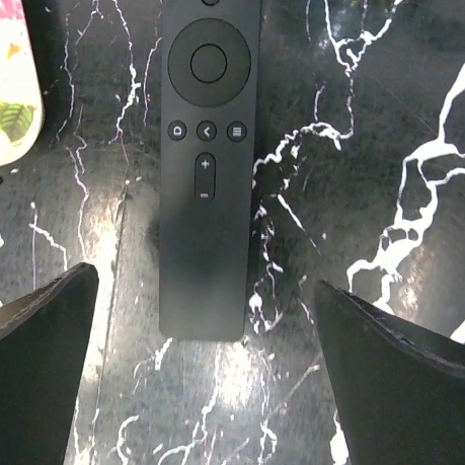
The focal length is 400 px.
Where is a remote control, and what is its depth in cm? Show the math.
Position in the image: (211, 28)
Edge pixels: (161, 166), (251, 167)
Size in pixels = sqrt((251 - 161)**2 + (167 - 166)**2) = 90 px
True size ~ 3.6 cm
Distance from the camera = focal length * true size / size in pixels = 400 * 3.6 / 90 = 16.0 cm
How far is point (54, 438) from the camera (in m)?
0.109
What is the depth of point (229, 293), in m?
0.172
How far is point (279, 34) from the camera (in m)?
0.158
